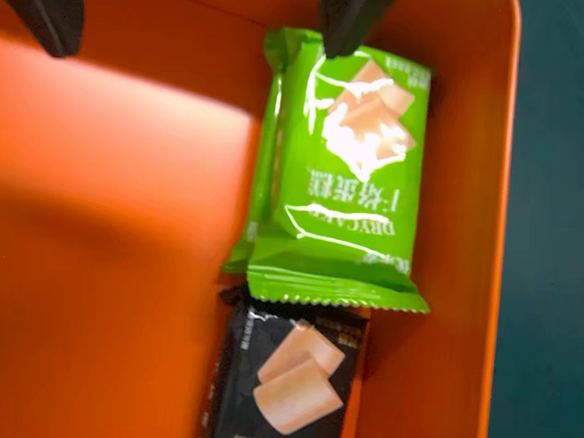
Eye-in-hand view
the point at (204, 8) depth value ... 17.4cm
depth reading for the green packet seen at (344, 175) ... 14.7cm
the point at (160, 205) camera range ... 15.5cm
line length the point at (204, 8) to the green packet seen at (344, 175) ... 8.0cm
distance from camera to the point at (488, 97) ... 14.8cm
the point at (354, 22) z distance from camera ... 9.0cm
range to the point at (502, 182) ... 13.5cm
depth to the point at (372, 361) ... 16.2cm
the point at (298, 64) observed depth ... 15.4cm
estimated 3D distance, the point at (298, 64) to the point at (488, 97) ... 5.6cm
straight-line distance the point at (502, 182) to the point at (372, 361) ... 6.6cm
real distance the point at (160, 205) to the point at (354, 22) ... 9.0cm
